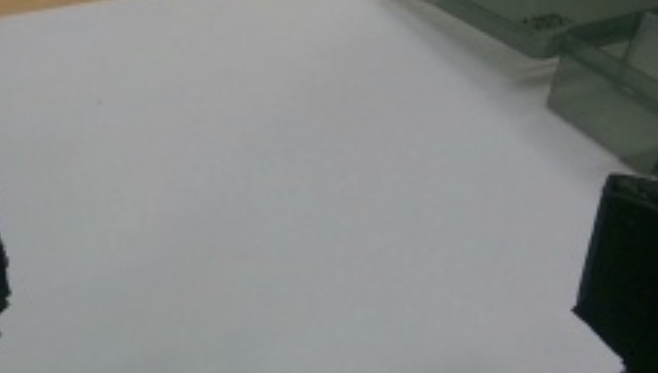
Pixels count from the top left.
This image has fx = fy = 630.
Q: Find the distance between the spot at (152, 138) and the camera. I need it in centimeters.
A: I'd estimate 28.5 cm.
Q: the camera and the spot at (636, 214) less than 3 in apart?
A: nope
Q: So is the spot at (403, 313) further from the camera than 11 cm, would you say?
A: yep
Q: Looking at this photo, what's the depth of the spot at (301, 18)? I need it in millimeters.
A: About 384 mm.
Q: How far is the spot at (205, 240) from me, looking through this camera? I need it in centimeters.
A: 24.1 cm, roughly.
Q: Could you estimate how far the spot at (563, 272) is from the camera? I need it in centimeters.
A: About 24.8 cm from the camera.
